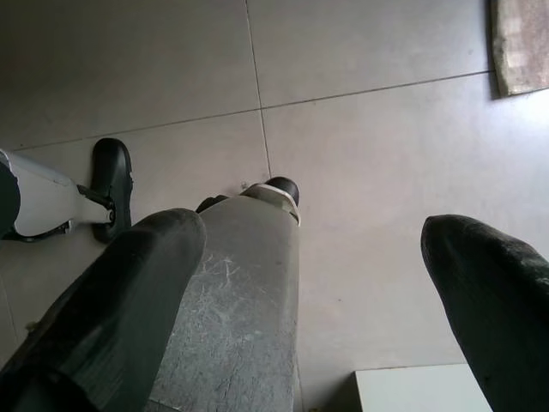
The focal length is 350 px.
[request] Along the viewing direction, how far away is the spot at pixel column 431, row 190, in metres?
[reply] 0.597 metres or so.
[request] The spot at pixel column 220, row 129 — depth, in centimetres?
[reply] I'd say 61.5 centimetres.
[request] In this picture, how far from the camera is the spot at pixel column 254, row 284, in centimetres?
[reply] Depth: 13.0 centimetres.
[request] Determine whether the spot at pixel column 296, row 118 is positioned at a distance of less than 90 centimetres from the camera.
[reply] yes
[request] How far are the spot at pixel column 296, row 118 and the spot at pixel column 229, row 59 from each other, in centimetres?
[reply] About 15.0 centimetres, straight-line.
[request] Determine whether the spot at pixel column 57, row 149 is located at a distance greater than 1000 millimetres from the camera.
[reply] no
